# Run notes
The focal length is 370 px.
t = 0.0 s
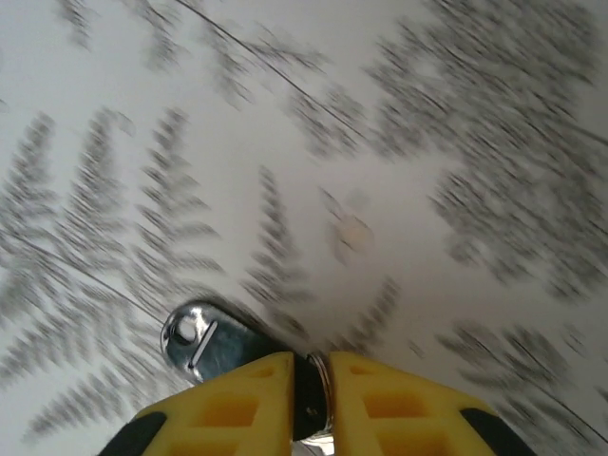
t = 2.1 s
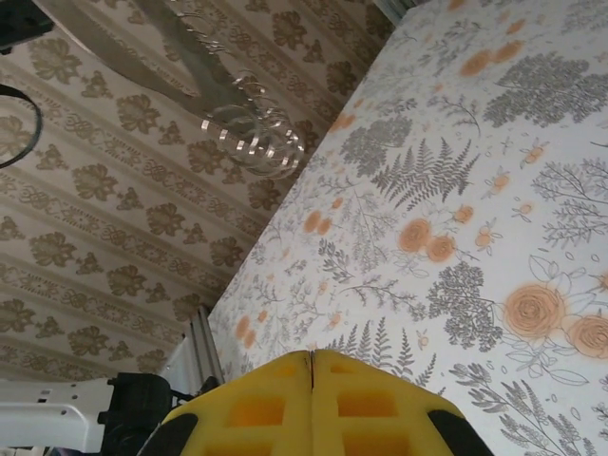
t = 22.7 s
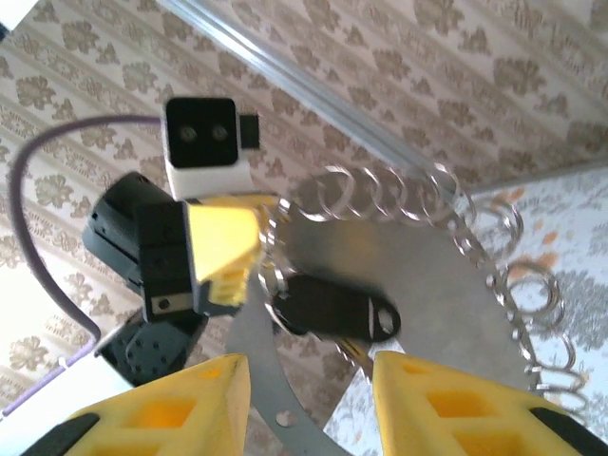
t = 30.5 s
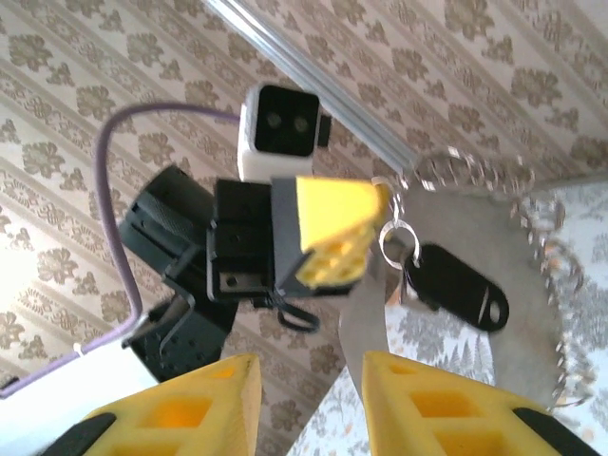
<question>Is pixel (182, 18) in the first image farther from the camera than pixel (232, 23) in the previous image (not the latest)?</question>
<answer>nope</answer>
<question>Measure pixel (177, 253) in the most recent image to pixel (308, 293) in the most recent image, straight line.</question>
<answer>0.126 m</answer>
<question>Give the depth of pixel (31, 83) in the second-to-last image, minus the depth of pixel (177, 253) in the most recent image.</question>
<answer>0.447 m</answer>
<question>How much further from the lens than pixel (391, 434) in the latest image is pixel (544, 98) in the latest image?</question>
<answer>0.436 m</answer>
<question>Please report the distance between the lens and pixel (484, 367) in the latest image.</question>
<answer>0.474 m</answer>
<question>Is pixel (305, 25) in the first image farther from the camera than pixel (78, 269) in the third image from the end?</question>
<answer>nope</answer>
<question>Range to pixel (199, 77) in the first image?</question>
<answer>0.097 m</answer>
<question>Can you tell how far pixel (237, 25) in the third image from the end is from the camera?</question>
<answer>0.653 m</answer>
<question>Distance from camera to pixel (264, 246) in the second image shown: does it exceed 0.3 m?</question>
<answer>yep</answer>
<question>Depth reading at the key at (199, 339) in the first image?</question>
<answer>0.098 m</answer>
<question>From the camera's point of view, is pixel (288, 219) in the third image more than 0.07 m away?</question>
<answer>yep</answer>
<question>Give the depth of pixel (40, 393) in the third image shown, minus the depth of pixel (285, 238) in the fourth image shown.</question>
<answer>0.137 m</answer>
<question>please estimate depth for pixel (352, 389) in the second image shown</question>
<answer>0.071 m</answer>
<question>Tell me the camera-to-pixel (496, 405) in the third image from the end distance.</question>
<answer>0.253 m</answer>
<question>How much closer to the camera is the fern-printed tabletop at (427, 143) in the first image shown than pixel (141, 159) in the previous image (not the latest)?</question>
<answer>0.657 m</answer>
